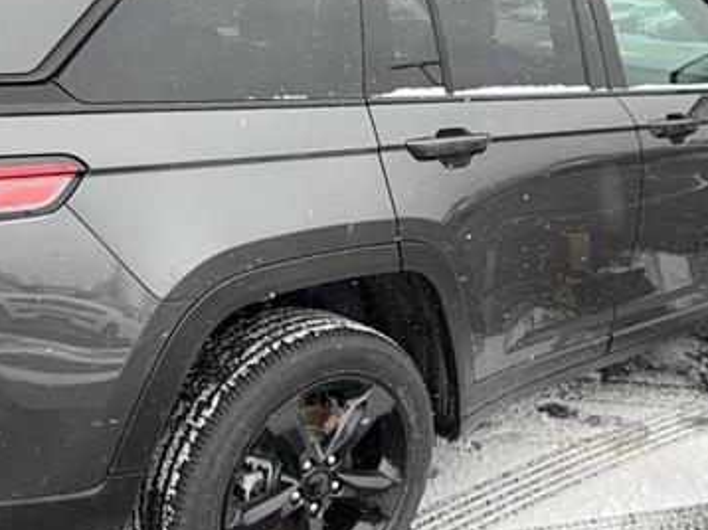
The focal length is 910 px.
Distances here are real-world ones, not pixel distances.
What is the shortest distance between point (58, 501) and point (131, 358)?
0.33 meters

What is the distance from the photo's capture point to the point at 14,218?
168 centimetres

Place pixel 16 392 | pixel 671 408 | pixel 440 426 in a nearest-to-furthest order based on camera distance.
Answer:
pixel 16 392 < pixel 440 426 < pixel 671 408

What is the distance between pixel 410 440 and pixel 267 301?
525 millimetres

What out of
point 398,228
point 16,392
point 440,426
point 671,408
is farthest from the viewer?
point 671,408

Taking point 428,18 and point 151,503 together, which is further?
point 428,18

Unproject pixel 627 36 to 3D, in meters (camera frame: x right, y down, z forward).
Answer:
(0.89, -0.75, 2.93)

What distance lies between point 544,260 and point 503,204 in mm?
270

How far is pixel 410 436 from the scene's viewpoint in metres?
2.34

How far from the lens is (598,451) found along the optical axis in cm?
314

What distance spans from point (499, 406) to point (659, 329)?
2.63 ft

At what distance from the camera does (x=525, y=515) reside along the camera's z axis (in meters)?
2.76

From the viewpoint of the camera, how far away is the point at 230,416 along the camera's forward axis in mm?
1963

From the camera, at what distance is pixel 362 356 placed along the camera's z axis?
7.08 feet

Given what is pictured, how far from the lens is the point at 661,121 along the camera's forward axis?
2887 millimetres

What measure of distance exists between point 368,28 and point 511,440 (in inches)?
64.7

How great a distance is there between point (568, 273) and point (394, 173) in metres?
0.77

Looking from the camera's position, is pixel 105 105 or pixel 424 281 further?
pixel 424 281

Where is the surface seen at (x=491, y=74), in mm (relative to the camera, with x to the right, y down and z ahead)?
(381, -528, 2501)

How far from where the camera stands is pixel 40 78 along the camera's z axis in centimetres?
175

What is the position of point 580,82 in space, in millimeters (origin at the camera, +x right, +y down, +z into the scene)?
(690, -557, 2740)

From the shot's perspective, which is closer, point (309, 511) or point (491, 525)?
point (309, 511)

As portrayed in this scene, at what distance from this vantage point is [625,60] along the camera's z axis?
9.51ft
